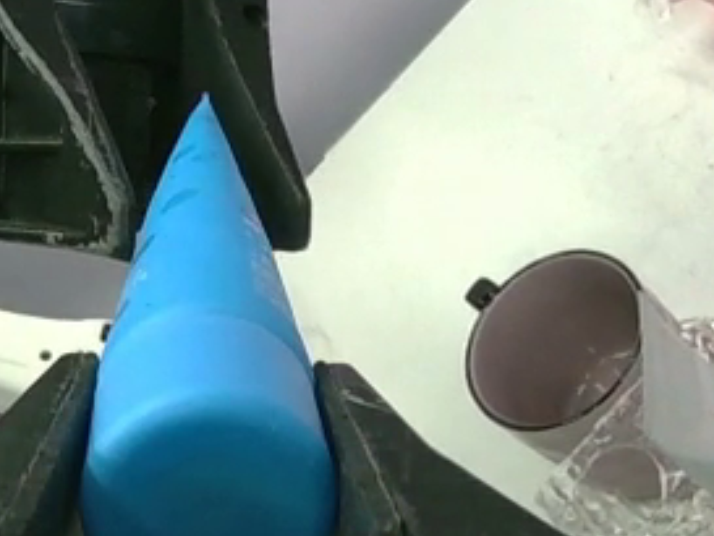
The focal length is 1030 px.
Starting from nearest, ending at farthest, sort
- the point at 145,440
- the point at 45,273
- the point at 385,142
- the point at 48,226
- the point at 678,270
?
the point at 145,440 < the point at 48,226 < the point at 678,270 < the point at 385,142 < the point at 45,273

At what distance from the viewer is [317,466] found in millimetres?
110

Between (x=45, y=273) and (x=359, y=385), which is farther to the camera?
(x=45, y=273)

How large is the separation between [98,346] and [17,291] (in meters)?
0.323

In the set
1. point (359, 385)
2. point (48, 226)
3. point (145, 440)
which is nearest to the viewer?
point (145, 440)

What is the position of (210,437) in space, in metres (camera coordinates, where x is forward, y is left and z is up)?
(0.107, 0.015, -0.018)

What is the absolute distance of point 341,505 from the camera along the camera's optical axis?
4.49 inches

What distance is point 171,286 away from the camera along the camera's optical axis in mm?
140

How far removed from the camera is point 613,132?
0.635m

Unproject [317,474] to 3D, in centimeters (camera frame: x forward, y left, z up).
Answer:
(11.0, 0.4, -2.2)

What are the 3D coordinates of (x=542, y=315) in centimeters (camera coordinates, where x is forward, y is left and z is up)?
(50.8, -8.7, -2.3)

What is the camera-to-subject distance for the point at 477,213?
0.678 metres

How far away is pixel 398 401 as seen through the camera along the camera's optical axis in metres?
0.639

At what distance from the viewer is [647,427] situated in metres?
0.309

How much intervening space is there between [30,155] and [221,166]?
2.81 inches

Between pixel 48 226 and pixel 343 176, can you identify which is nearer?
pixel 48 226

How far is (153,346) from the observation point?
0.121 metres

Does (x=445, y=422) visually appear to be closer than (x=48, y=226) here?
No

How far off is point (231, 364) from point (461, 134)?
632 mm

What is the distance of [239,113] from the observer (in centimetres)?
25.3

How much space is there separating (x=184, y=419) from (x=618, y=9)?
63.7cm

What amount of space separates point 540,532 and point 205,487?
0.121ft

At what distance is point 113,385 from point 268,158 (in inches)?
5.11
